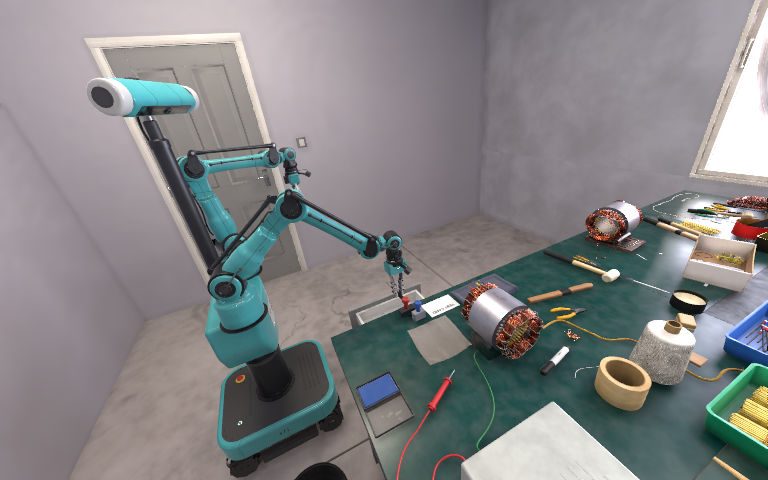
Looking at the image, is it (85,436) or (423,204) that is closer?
(85,436)

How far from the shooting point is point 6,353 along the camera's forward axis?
128.6 cm

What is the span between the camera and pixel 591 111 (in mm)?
2178

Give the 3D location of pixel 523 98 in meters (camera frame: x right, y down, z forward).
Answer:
(1.334, -1.353, 2.663)

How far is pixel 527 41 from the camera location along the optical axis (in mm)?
2472

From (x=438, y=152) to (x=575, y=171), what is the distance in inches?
51.75

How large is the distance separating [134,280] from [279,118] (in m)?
1.81

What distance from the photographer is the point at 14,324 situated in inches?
53.61

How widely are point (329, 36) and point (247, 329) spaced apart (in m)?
2.36

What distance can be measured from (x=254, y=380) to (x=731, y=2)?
311.2 centimetres

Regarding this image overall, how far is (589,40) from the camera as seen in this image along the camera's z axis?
2057mm

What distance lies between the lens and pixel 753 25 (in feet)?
4.66

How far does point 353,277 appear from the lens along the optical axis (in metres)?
2.70

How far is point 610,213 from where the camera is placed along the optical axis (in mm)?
1230

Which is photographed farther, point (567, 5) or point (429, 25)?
point (429, 25)

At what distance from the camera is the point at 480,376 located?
31.09 inches

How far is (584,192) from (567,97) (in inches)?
31.66

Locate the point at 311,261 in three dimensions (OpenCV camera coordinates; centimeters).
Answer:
(-76.3, 22.6, 293.1)

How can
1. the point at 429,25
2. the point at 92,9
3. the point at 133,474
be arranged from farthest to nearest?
the point at 429,25, the point at 92,9, the point at 133,474

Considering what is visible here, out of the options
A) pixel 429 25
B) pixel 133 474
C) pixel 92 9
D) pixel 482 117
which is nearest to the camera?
pixel 133 474

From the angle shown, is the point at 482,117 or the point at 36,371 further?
the point at 482,117

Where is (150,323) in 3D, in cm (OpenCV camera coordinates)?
(-204.0, 72.9, 243.3)

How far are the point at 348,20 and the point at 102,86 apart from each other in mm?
2189
